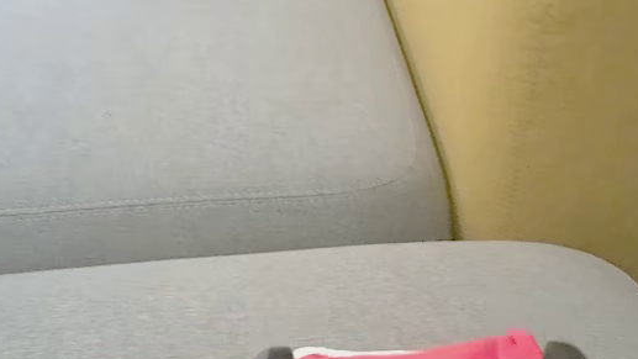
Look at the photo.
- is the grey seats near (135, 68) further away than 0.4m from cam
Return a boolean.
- true
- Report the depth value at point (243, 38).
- 0.704m
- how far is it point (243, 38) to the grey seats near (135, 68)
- 0.121m
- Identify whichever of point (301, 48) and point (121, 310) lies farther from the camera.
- point (301, 48)
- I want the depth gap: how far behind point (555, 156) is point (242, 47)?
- 0.229m
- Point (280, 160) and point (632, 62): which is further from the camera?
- point (280, 160)
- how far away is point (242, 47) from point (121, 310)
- 0.389m
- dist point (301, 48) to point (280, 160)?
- 0.198m
